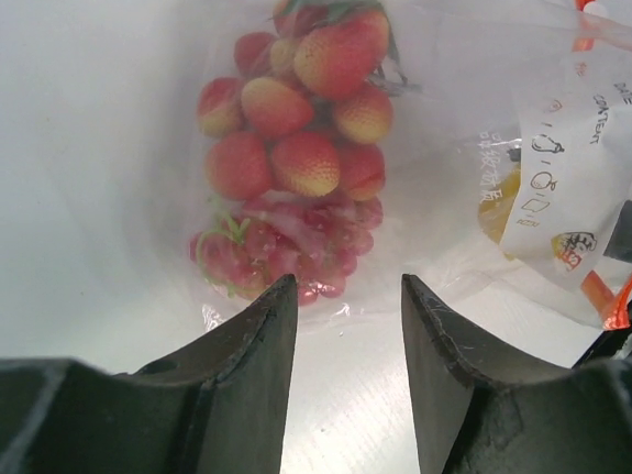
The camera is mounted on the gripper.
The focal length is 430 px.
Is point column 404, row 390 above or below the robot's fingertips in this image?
below
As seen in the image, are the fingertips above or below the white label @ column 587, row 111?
below
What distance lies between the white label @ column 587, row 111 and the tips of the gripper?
13.8 cm
